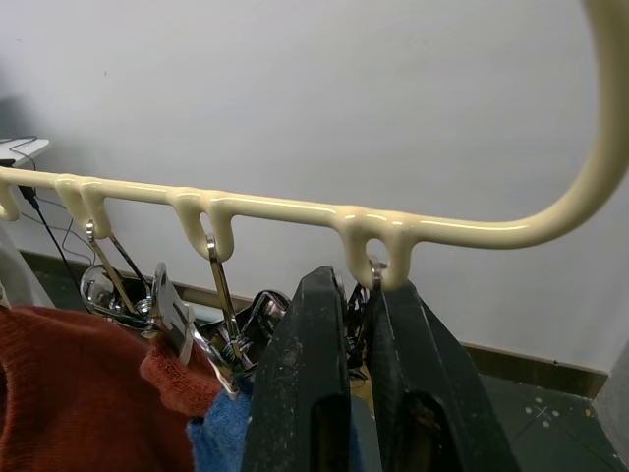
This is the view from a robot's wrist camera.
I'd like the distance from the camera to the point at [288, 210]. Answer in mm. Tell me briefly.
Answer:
That's 84 millimeters.
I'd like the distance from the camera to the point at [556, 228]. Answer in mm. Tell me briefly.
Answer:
That's 70 millimeters.
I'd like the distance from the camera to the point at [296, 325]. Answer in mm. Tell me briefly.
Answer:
That's 73 millimeters.
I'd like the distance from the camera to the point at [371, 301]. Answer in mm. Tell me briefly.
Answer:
That's 83 millimeters.
